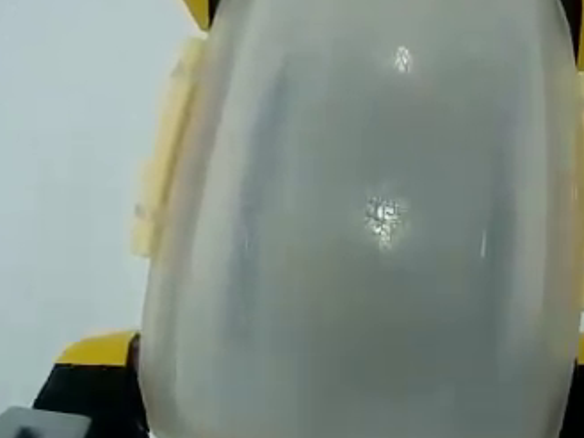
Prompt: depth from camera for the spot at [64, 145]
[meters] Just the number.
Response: 0.202

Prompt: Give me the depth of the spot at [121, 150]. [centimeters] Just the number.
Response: 18.8

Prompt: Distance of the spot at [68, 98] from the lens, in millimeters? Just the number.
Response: 209

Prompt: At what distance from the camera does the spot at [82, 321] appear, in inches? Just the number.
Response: 7.1

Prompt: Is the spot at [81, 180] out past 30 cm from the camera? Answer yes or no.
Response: no

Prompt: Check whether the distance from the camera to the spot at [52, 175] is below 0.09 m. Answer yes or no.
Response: no

